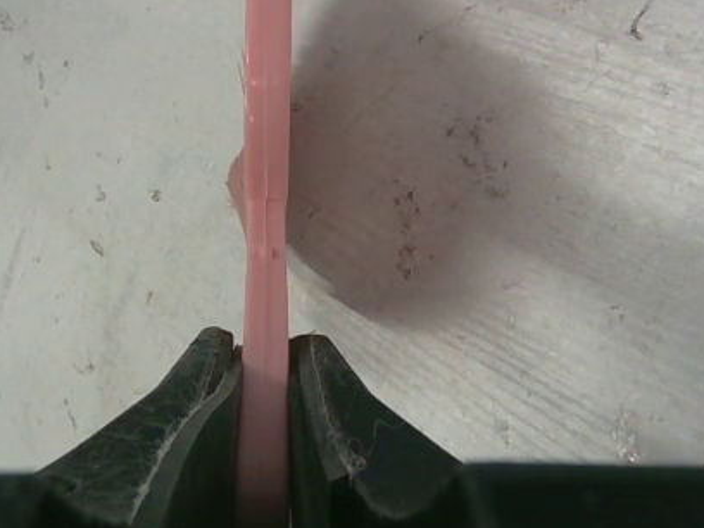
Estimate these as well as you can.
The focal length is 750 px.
Camera-wise, the surface at (649, 349) or the surface at (385, 206), which is closer?

the surface at (649, 349)

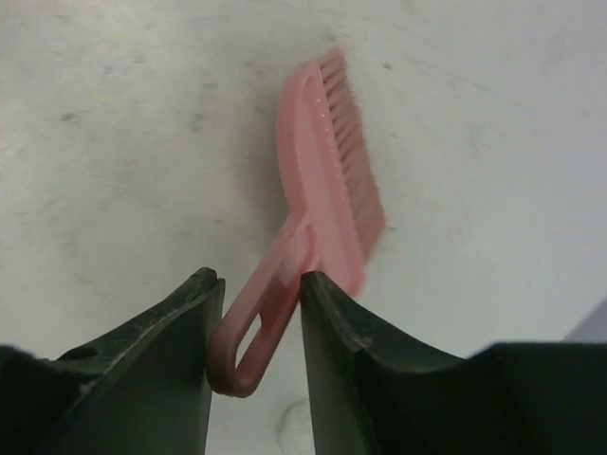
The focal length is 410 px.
Camera-wise, the surface at (575, 336) or the surface at (134, 233), which is closer?

the surface at (134, 233)

